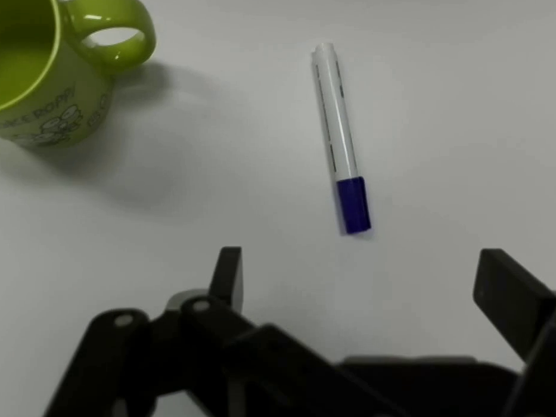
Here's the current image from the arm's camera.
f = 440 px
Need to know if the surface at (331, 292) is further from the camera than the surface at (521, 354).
Yep
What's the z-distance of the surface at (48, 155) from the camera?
281mm
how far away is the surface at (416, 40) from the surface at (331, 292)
189mm
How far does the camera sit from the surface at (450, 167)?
314mm
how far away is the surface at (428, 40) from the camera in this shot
314mm
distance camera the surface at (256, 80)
299mm
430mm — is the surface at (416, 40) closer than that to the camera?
Yep
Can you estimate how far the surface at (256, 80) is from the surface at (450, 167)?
151mm
